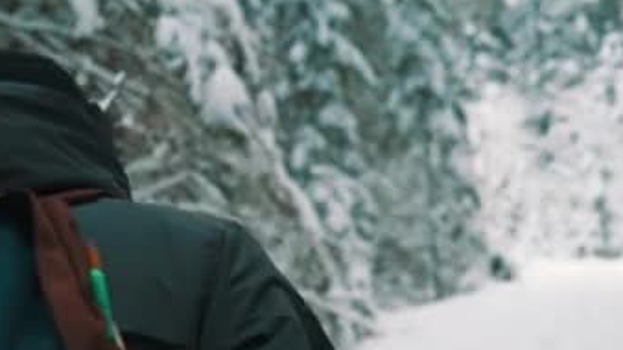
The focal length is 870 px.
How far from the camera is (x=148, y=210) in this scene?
4.46 ft

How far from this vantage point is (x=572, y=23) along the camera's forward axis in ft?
109

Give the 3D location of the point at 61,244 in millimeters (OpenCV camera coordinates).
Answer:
(-347, 96, 1188)

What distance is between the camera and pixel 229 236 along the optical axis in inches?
54.8

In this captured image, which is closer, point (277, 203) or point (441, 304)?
point (277, 203)

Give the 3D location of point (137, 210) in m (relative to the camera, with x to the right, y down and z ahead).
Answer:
(-0.27, 0.06, 1.35)

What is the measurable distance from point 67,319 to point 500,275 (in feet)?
72.1

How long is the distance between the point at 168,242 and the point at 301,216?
4840mm

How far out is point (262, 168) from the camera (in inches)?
229

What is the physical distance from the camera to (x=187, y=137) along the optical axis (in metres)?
5.59

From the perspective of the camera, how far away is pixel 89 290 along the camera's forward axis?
1156 millimetres

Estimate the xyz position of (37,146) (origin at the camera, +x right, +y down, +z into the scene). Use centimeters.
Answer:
(-45, -5, 141)

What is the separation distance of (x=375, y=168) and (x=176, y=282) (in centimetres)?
1393

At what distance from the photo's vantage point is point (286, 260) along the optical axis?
6.54 m

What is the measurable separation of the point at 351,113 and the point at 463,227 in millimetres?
7372

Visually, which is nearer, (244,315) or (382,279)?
(244,315)

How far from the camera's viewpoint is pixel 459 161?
18.1 metres

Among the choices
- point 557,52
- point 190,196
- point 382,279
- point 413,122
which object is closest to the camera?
point 190,196

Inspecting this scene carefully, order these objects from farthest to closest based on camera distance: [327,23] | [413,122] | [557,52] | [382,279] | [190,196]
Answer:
[557,52], [382,279], [413,122], [327,23], [190,196]

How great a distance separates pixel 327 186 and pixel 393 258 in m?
7.03

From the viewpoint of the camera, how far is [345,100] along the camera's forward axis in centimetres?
1227

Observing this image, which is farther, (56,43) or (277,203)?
(277,203)

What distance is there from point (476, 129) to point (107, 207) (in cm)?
3753
